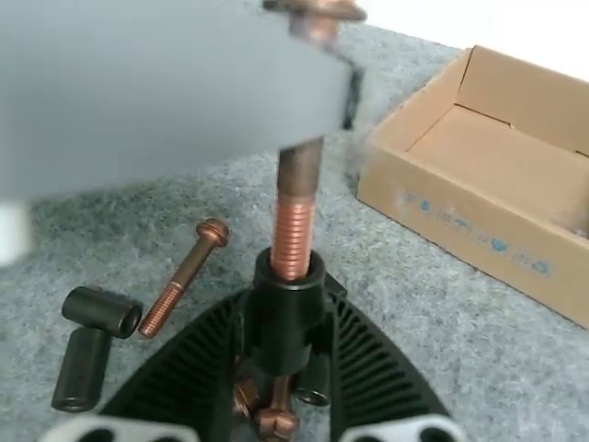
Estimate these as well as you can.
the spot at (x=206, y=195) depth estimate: 28 cm.
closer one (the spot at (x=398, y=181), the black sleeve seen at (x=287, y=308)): The black sleeve seen at (x=287, y=308).
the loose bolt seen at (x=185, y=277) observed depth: 23 cm.
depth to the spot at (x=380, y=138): 26 cm.
